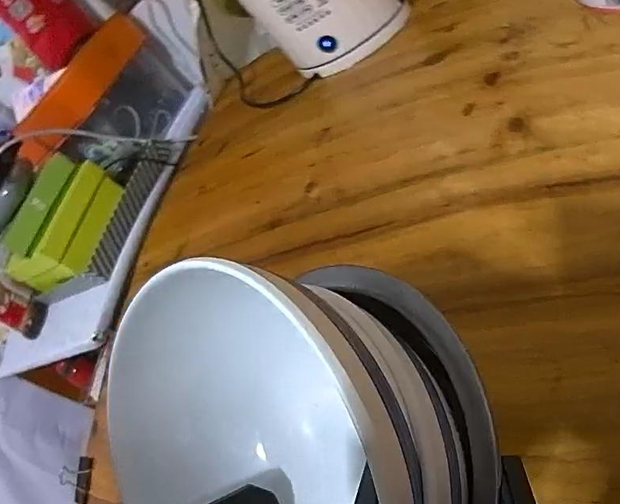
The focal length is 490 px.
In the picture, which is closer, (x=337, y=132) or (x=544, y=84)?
(x=544, y=84)

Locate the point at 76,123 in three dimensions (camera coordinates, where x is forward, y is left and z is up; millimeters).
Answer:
(685, 370, 208)

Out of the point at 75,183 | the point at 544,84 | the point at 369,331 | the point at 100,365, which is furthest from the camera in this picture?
the point at 100,365

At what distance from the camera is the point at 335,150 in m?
0.414

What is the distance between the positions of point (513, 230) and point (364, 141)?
0.174 meters

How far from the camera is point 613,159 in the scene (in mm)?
237

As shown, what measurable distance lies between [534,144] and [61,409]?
128.8cm

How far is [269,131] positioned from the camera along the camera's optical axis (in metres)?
0.522

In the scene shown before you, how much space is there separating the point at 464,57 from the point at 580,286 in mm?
252

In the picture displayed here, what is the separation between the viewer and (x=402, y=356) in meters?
0.101

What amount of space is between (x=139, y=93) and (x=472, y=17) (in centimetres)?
56.5

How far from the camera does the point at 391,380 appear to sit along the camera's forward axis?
0.302ft

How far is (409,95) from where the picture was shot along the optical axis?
39.6 centimetres

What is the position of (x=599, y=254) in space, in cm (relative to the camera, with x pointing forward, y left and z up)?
(21.3, -14.2, 0.3)

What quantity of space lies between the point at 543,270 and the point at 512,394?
0.222ft

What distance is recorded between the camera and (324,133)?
0.444m

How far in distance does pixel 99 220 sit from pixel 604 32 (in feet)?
2.112

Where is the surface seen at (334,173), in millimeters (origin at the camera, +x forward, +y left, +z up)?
(395, -18, 63)

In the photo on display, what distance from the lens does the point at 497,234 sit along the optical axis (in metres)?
0.260

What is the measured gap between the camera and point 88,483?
42.6 centimetres

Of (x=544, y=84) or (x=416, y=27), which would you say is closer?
(x=544, y=84)

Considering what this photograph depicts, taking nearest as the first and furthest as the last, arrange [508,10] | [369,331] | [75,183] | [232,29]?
[369,331] < [508,10] < [75,183] < [232,29]

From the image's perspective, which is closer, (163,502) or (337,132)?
(163,502)
